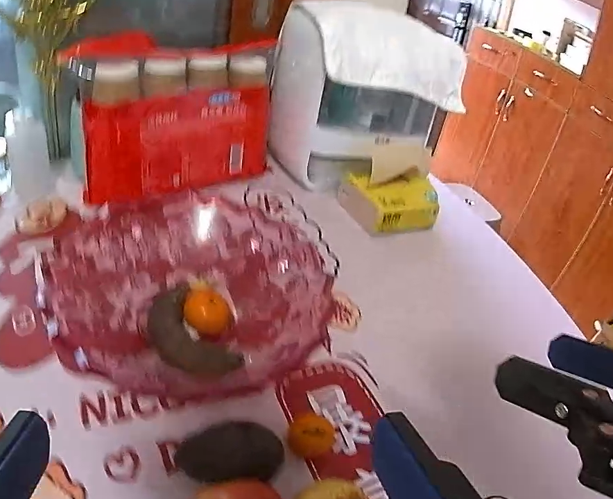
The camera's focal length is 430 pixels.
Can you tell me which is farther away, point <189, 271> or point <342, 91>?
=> point <342, 91>
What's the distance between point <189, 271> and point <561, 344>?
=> roughly 383 millimeters
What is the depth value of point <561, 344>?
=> roughly 195 millimeters
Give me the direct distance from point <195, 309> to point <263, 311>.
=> roughly 79 millimeters
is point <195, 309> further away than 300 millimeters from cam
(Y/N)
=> Y
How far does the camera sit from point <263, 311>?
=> roughly 435 millimeters
